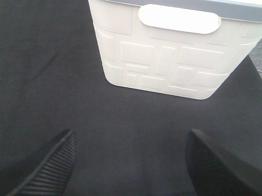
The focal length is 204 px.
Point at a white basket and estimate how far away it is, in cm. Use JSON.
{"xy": [163, 65], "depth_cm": 31.3}
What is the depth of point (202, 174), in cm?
9.9
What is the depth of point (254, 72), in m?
0.432
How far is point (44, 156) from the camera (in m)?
0.085
